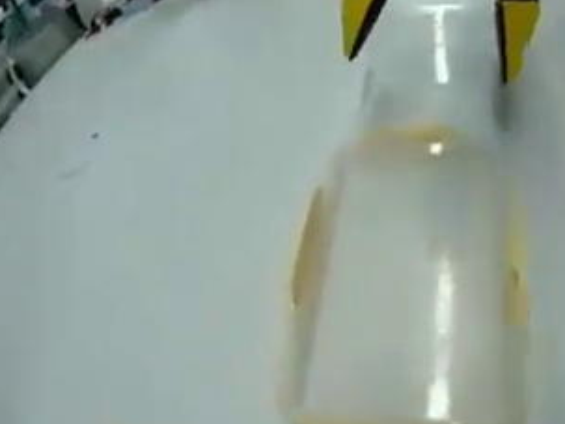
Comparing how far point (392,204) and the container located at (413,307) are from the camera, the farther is point (392,204).
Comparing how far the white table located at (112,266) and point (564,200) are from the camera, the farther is the white table located at (112,266).
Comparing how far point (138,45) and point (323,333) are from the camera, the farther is point (138,45).
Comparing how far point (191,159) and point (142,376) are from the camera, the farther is point (191,159).
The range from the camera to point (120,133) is 40.9 cm.
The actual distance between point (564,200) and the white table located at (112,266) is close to 30.4 cm.
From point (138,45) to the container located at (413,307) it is 64.6 cm.
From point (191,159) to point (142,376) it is 17.0 cm.
